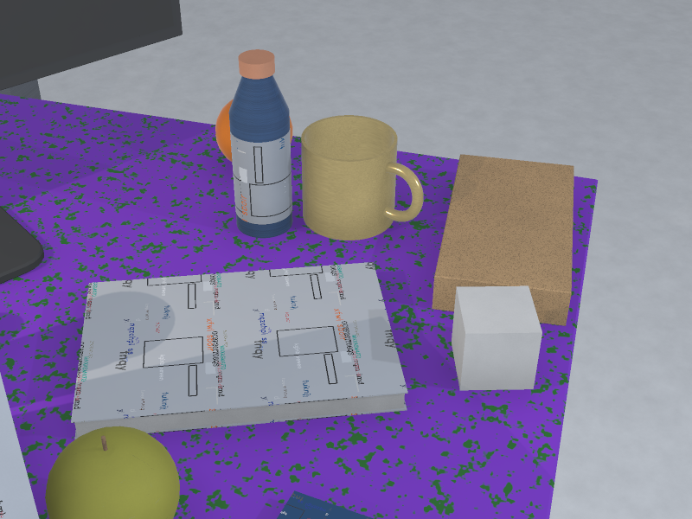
<question>camera to the box at (509, 233) distance pls
A) 839 mm B) 1330 mm</question>
<answer>A</answer>
<question>Can you measure the cube at (496, 337) to the mug at (353, 184)?
A) 369 mm B) 220 mm</question>
<answer>B</answer>
<question>Now find how far the box at (509, 233) is from the surface at (36, 272).
A) 570 mm B) 291 mm C) 407 mm</question>
<answer>C</answer>
<question>Camera distance of the bottle at (260, 149)?
A) 3368 mm B) 2118 mm C) 837 mm D) 1332 mm</question>
<answer>C</answer>
<question>How far would I have to move to get from the surface at (599, 236) to the bottle at (260, 149) in a straight line?
A) 3459 mm B) 1637 mm</question>
<answer>B</answer>
<question>The cube at (496, 337) and the mug at (353, 184): which one is nearer to the camera?
A) the mug B) the cube</question>
<answer>B</answer>
<question>So which is further, the surface at (118, 512) or the surface at (36, 272)?
A) the surface at (118, 512) B) the surface at (36, 272)</question>
<answer>B</answer>
